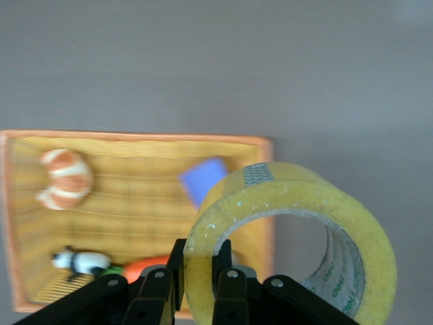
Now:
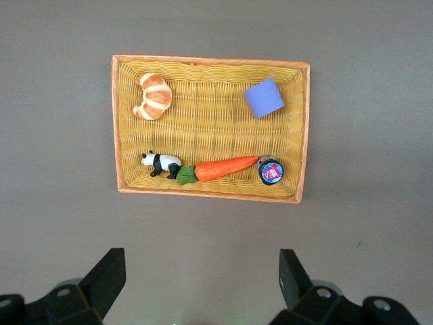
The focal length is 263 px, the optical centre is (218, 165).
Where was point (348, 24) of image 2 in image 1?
[317, 79]
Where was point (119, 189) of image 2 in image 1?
[17, 307]
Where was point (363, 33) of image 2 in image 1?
[337, 91]
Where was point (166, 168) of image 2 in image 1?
[87, 272]
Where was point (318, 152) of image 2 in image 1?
[289, 240]
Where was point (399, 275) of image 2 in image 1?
out of view
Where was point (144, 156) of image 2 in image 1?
[56, 256]
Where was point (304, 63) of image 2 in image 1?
[257, 139]
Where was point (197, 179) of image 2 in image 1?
hidden
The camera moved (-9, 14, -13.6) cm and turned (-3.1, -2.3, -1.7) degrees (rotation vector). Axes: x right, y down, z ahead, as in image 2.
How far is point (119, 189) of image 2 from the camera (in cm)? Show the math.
Same point in image 1: (17, 307)
Lens distortion: small
Without the rotation = (17, 307) rotated by (3.1, 2.3, 1.7) degrees = (34, 280)
Shift in y = 280 - 189 = 91 px
Pixels from centre = 280 - 165 = 115 px
Depth = (focal length * move down - pixels from centre * move ahead) / shift = (263 * 14 - 115 * (-13.6)) / 91 = (3682 - (-1564)) / 91 = 5246 / 91 = 57.6 cm
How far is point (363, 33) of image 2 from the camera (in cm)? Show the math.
Same point in image 1: (337, 91)
Lens distortion: small
Without the rotation = (337, 91) rotated by (3.1, 2.3, 1.7) degrees = (355, 78)
Shift in y = 78 - 33 = 45 px
Pixels from centre = 78 - 165 = -87 px
Depth = (focal length * move down - pixels from centre * move ahead) / shift = (263 * 14 - (-87) * (-13.6)) / 45 = (3682 - 1183.2) / 45 = 2498.8 / 45 = 55.5 cm
